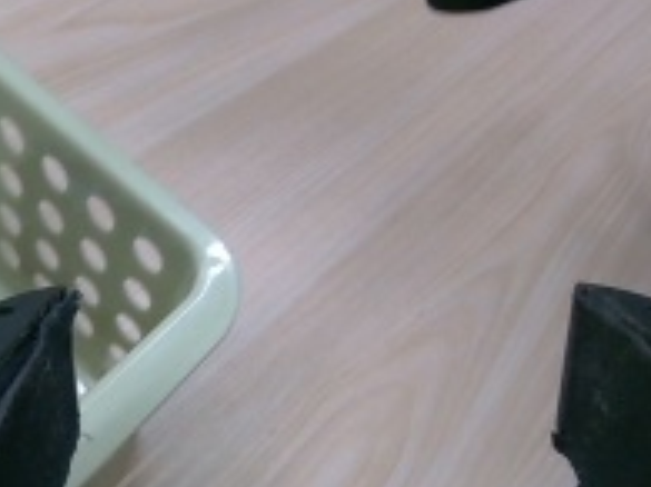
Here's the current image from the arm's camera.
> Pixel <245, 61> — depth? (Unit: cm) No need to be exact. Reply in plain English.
Relative to the camera, pixel <245, 61> sits at a depth of 32 cm.
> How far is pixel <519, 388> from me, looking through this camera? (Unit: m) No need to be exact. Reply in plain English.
The distance from the camera to pixel <519, 388> is 0.26 m.
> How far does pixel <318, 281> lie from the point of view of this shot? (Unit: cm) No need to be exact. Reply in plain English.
From the lens, pixel <318, 281> is about 26 cm away.
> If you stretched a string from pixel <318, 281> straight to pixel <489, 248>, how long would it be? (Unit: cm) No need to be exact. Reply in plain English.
Taking depth into account, pixel <318, 281> and pixel <489, 248> are 8 cm apart.
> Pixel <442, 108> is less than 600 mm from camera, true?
yes
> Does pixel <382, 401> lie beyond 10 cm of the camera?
yes
